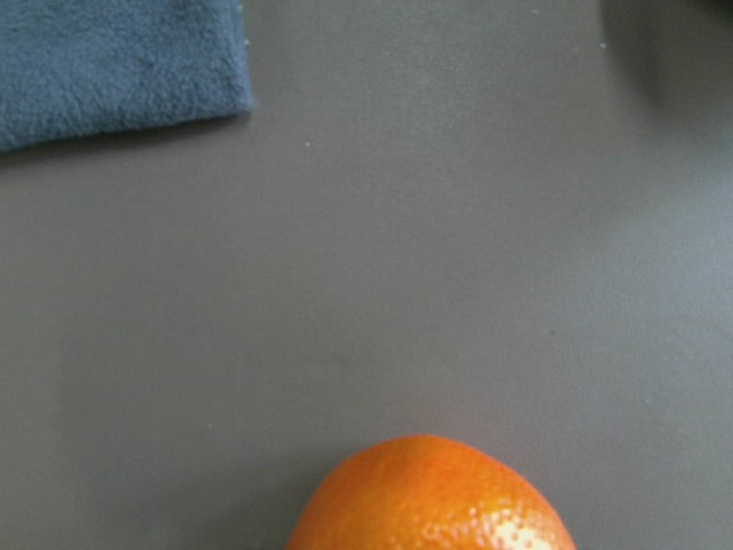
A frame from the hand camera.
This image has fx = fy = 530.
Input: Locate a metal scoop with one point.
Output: This image doesn't seem to have a metal scoop in it.
